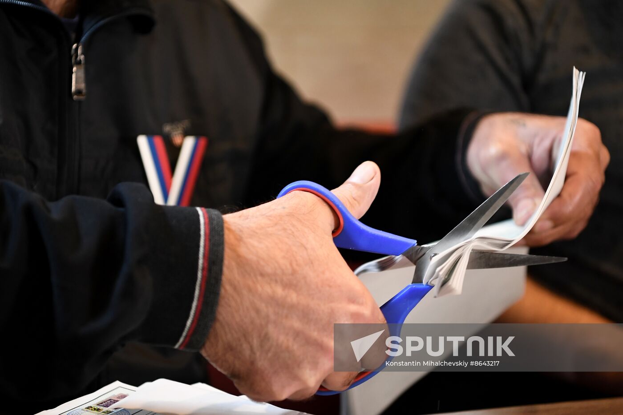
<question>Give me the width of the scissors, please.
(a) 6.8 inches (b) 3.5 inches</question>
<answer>(b)</answer>
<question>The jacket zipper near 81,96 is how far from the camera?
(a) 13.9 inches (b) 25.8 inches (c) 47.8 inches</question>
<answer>(b)</answer>
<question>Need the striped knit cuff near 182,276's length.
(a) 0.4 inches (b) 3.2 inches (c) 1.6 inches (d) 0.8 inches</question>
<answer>(b)</answer>
